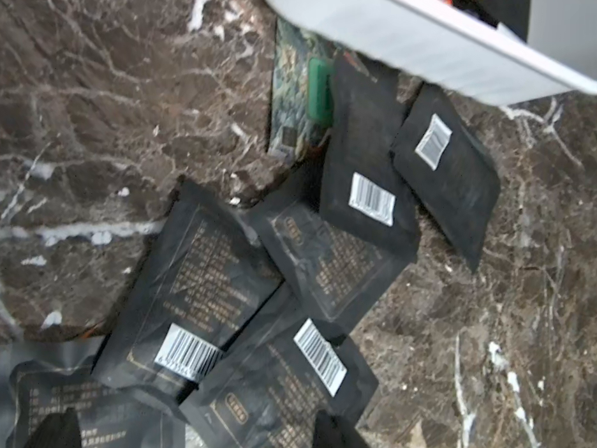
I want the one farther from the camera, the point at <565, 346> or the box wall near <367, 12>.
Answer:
the point at <565, 346>
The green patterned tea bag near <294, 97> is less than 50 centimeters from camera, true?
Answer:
yes
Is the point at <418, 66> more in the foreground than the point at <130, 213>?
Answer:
no
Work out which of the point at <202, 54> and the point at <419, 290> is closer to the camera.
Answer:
the point at <202, 54>
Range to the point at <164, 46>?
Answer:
19.2 centimeters
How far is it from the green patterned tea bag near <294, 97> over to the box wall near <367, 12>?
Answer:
5.0 centimeters
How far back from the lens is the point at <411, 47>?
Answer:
24.0 centimeters
